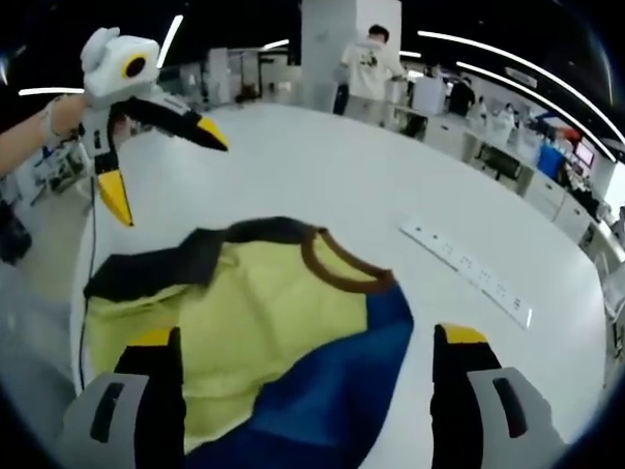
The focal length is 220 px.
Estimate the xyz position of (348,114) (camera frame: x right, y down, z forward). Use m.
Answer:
(0.435, -1.437, 2.337)

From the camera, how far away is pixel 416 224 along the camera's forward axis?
369mm

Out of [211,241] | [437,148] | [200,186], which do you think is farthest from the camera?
[437,148]

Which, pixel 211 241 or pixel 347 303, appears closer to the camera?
pixel 347 303

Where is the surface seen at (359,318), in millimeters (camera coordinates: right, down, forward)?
(53, 94, 230)

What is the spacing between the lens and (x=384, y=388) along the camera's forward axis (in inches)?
6.21

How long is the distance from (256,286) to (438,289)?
0.791ft

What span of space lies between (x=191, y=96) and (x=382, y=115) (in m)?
5.039

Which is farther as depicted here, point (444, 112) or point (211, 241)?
point (444, 112)

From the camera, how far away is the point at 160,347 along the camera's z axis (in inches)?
2.69

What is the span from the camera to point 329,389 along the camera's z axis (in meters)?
0.153

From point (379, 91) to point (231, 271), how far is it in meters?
2.406

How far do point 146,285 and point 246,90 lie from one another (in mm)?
6748

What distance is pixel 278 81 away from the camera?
5.229 m

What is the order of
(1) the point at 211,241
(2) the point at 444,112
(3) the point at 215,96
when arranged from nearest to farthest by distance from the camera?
1. (1) the point at 211,241
2. (2) the point at 444,112
3. (3) the point at 215,96

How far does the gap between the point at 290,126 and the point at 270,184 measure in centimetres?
54.5

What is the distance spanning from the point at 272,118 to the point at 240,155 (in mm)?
560

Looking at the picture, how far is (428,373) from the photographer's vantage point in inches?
6.97

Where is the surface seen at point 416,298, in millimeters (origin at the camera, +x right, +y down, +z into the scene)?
(134, 82, 252)

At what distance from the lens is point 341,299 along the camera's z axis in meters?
0.250

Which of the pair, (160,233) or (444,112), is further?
(444,112)

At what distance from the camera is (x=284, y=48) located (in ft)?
14.897

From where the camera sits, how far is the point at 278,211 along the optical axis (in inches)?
15.08
